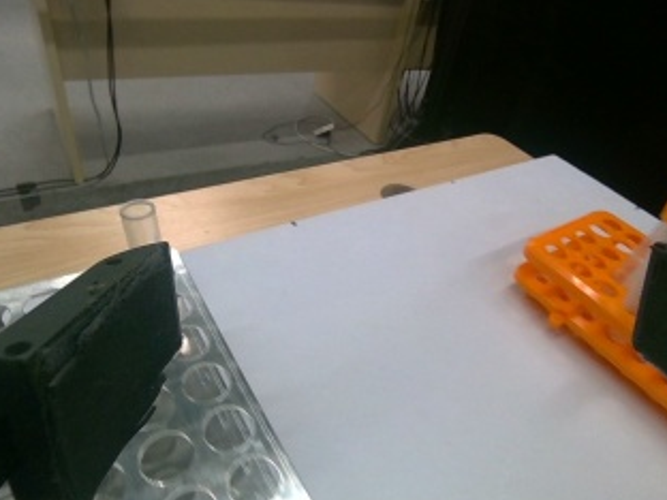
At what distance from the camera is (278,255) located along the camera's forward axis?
1.223ft

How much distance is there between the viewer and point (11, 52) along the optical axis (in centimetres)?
220.6

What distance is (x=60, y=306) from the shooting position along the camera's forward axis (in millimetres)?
68

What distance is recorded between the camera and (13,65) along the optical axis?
6.911 feet

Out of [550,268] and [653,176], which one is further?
[653,176]

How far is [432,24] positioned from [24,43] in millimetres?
1973

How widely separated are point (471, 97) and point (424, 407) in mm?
1347

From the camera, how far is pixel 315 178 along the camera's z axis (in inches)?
19.94

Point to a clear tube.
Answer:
(137, 223)

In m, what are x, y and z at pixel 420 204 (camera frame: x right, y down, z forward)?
(0.087, -0.046, 0.463)

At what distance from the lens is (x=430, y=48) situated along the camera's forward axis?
1.77 m

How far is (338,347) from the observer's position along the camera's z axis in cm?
31.2

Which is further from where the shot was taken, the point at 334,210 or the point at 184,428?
the point at 334,210

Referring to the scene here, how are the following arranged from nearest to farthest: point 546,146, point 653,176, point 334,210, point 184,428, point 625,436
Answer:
point 184,428
point 625,436
point 334,210
point 653,176
point 546,146

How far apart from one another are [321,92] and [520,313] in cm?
213.1

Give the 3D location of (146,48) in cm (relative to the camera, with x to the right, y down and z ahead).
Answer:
(-54.1, -58.6, 136.6)

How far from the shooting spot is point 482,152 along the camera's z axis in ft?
2.03

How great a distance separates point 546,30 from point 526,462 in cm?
126.6
